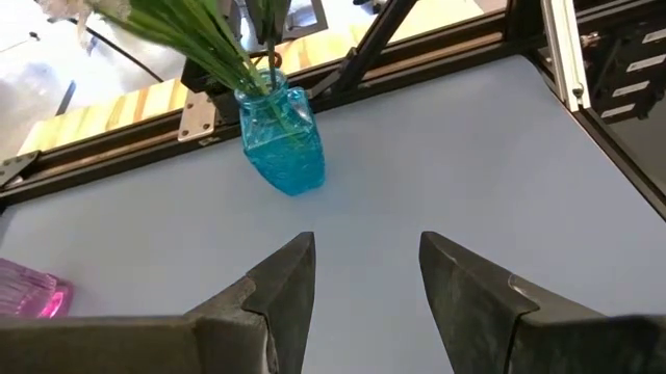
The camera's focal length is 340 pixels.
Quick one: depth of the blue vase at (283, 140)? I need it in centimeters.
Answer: 29.2cm
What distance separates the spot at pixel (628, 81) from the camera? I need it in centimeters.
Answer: 45.6cm
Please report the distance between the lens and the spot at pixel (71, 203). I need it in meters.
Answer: 0.449m
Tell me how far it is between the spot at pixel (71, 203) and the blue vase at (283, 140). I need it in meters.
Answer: 0.354m
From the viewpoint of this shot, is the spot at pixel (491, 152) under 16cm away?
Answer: no
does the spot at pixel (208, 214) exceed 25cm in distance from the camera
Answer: yes
